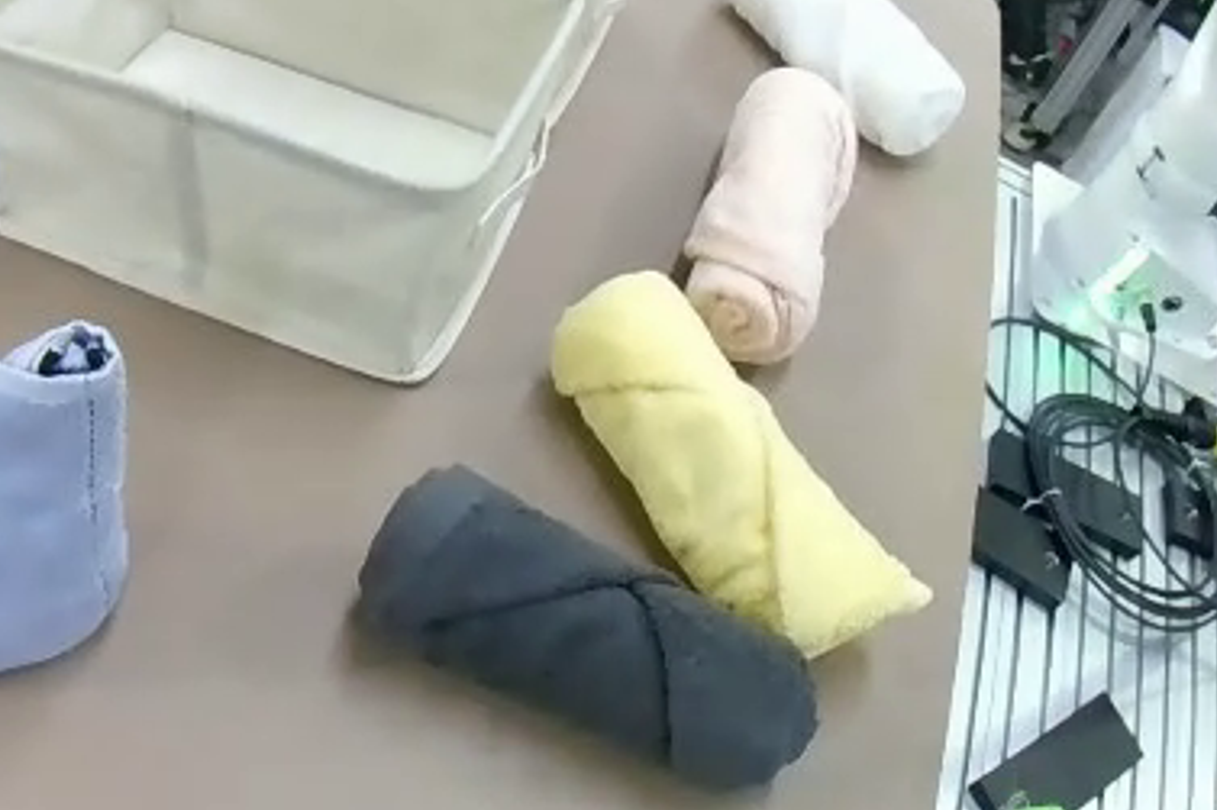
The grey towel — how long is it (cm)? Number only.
20.7
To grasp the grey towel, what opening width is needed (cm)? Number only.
7.2
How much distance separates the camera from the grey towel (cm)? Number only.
48.3
